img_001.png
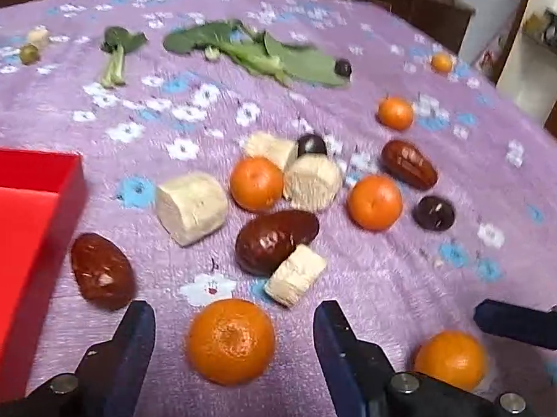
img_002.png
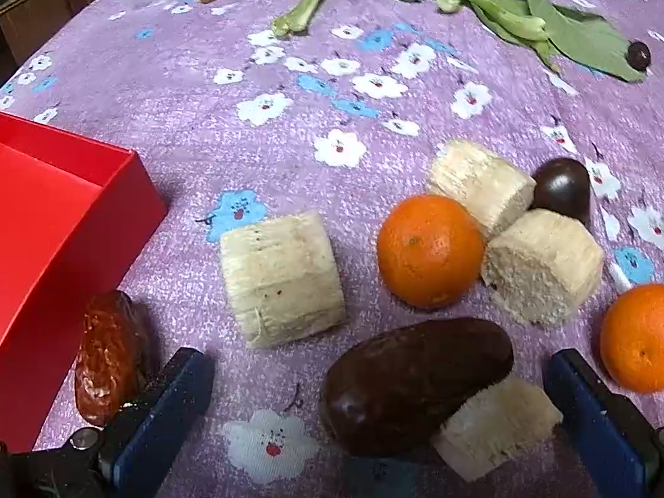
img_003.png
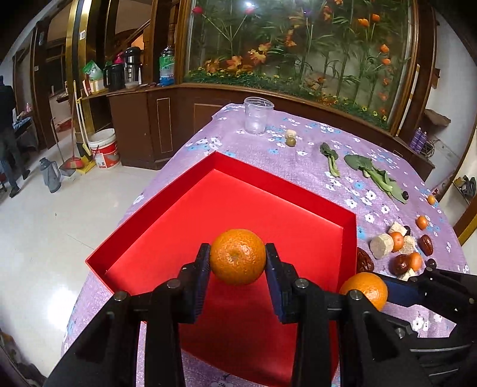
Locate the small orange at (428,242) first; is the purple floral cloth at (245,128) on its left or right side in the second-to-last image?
left
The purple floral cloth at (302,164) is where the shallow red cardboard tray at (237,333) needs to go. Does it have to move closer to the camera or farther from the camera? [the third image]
farther
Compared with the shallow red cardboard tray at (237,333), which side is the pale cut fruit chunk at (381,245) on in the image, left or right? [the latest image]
right
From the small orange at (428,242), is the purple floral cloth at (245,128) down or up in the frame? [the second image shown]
up
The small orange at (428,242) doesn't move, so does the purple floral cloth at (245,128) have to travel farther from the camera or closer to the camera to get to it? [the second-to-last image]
closer
